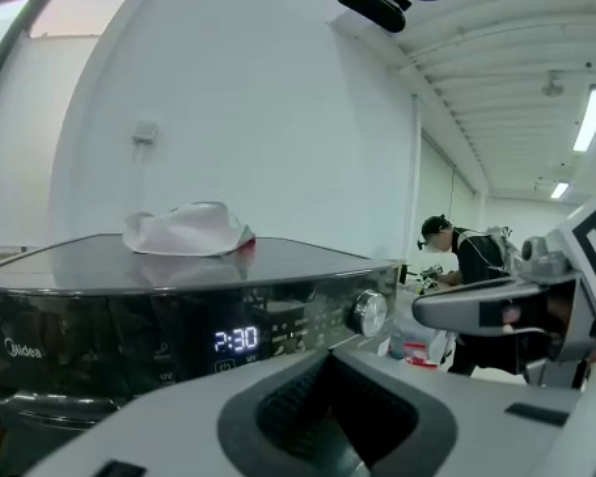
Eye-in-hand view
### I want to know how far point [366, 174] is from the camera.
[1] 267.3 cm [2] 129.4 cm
2

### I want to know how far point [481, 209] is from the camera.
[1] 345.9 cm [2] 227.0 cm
1

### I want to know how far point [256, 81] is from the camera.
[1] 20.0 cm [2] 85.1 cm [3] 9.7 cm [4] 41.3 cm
2

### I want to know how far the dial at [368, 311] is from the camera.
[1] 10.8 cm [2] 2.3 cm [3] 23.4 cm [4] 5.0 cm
3

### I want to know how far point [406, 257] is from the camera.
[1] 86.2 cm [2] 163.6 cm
2

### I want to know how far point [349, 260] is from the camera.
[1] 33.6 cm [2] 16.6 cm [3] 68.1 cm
1

